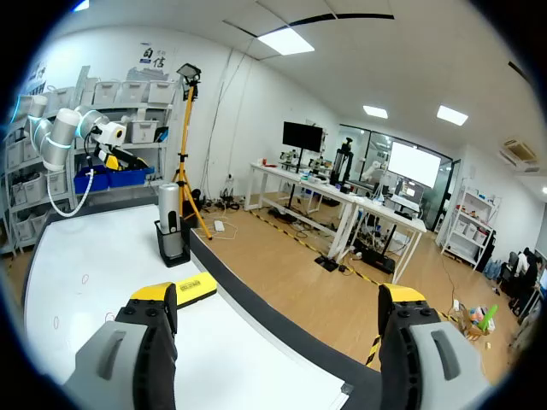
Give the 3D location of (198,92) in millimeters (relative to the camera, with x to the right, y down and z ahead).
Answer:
(-1134, -1668, 2006)

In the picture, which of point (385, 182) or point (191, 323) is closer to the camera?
point (191, 323)

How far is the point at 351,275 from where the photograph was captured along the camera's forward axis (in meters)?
1.719

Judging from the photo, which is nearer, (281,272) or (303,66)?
(281,272)

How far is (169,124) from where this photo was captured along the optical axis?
1.611 meters

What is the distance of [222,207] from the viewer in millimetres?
2715

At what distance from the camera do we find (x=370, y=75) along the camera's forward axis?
2.165 meters

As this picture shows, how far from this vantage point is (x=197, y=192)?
2.198m

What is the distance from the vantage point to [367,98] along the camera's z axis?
3.162 meters

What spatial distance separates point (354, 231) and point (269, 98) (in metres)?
2.792

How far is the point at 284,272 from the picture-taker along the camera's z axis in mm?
1631

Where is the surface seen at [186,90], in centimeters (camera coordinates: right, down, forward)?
(-102.7, -133.2, 151.7)

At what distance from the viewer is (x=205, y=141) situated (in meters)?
2.419

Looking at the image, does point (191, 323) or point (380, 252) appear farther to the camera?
point (380, 252)

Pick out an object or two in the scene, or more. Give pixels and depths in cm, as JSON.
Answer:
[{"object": "probe", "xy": [170, 219], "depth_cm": 34.9}]

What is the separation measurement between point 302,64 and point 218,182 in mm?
2645

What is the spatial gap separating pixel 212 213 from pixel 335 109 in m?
4.642

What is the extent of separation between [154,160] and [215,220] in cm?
118.8
